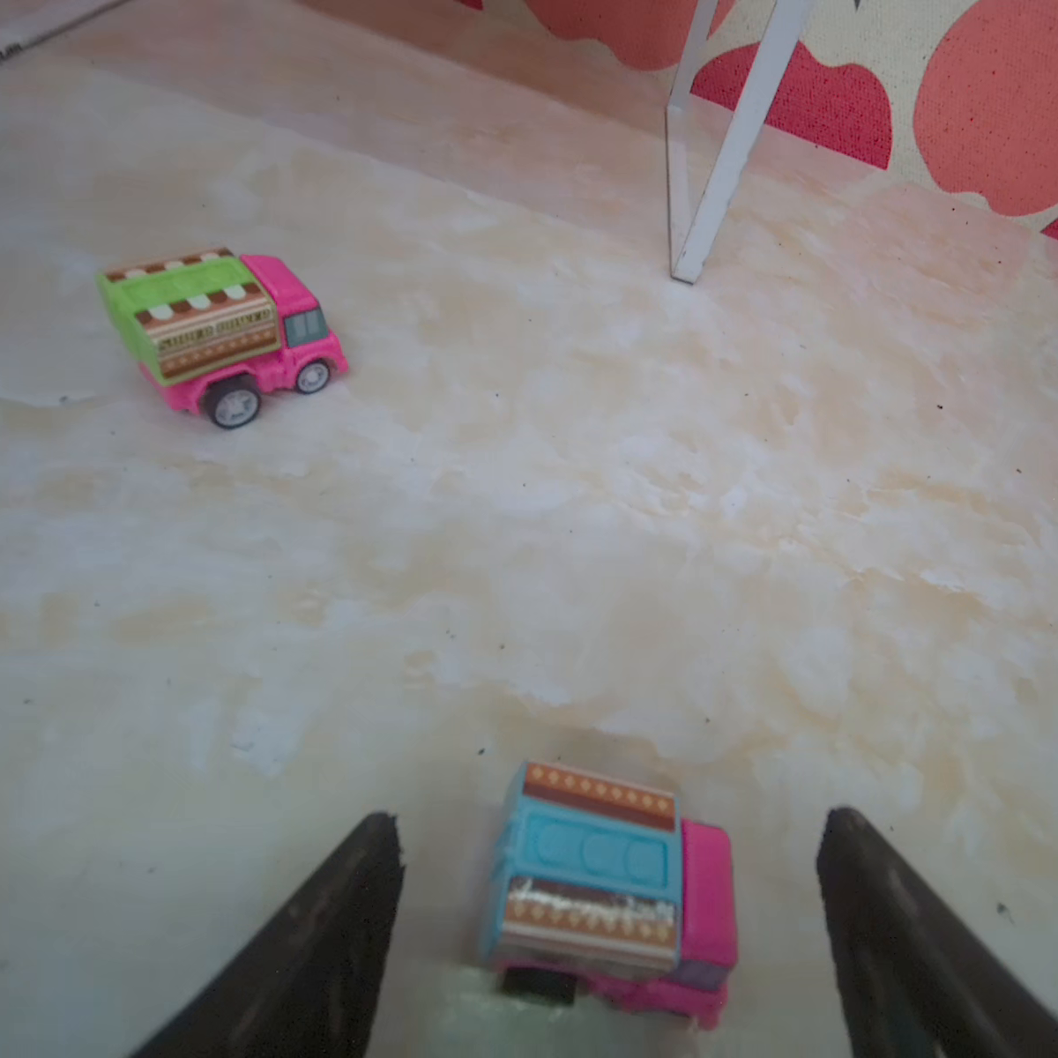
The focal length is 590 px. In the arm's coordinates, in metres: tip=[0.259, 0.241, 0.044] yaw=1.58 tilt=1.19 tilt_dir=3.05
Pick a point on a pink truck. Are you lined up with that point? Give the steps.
Pink truck: pixel (216, 317)
Spot straight below the gripper: (595, 847)
Gap right in the image ≈ -0.094 m
Gap up in the image ≈ 0.099 m
Image right, in the arm's axes = (cos(yaw), sin(yaw)) = (cos(1.58), sin(1.58)) = (-0.009, 1.000)
Image up, in the arm's axes = (-sin(yaw), cos(yaw)) = (-1.000, -0.009)
Move = gap right × image right + gap up × image up = -0.094 × (-0.009, 1.000) + 0.099 × (-1.000, -0.009) = (-0.098, -0.095) m
Target = tip + move = (0.259, 0.241) + (-0.098, -0.095) = (0.161, 0.146) m
Distance to move = √((-0.098)² + (-0.095)²) = 0.136 m
Lined up (within 0.02 m)? 0.136 ≥ 0.02, so no
